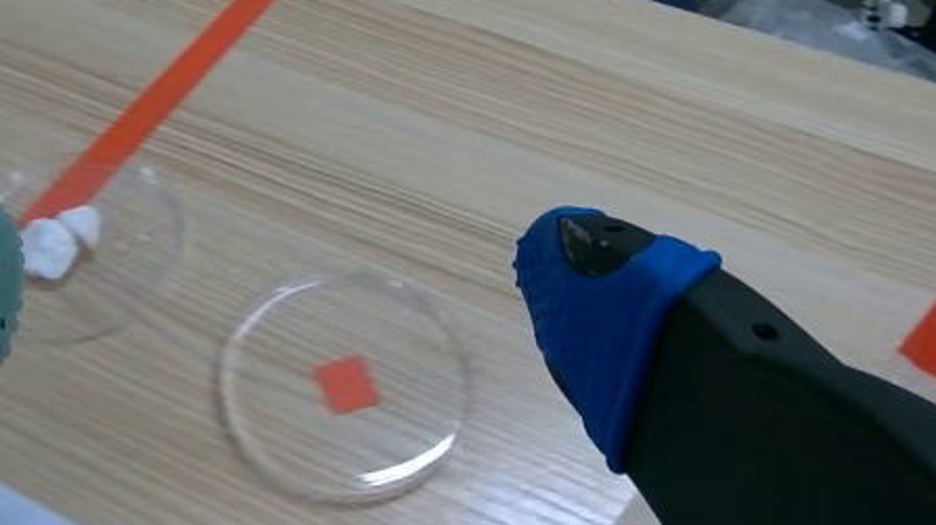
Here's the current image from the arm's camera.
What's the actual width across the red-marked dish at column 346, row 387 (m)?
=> 0.093 metres
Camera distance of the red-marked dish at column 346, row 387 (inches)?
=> 12.0 inches
